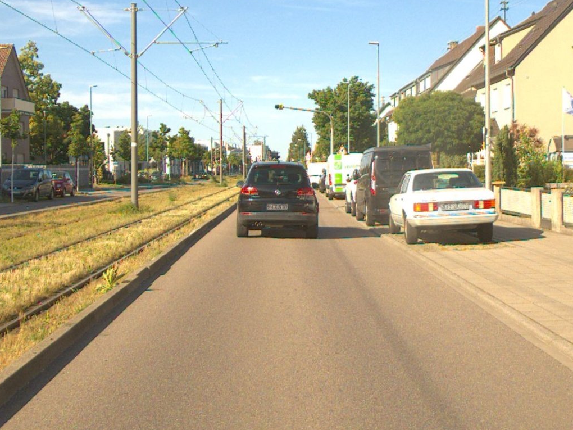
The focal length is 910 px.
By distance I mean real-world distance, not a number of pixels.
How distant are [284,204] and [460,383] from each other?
1290 centimetres

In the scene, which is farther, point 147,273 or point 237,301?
point 147,273

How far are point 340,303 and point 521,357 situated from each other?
3.08 m

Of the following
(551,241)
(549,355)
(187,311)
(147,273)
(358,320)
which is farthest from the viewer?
(551,241)

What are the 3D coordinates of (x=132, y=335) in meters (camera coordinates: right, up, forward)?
(-1.38, -1.03, 8.21)

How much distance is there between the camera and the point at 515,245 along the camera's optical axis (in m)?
17.0

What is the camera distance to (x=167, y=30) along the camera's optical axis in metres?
32.4

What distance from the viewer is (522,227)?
21.7m

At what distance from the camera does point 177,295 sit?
10.9 meters

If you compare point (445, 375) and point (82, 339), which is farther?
point (82, 339)

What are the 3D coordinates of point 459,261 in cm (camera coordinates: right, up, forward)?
(276, -70, 1451)

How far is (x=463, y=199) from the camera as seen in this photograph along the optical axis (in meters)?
17.5

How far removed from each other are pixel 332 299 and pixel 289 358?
11.0 feet

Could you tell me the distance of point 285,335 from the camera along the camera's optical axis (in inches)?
328

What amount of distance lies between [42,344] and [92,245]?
1070cm

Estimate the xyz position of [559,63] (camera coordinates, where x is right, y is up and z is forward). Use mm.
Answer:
(13892, 7312, 45711)

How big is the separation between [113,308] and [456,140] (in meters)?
31.4

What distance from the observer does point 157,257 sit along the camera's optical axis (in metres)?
14.3

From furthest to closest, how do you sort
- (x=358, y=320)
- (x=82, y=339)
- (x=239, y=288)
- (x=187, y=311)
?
(x=239, y=288), (x=187, y=311), (x=358, y=320), (x=82, y=339)

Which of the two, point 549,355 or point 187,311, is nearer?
point 549,355

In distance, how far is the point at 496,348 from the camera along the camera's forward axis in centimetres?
777

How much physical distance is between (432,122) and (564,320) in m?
30.9

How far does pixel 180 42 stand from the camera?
3241cm
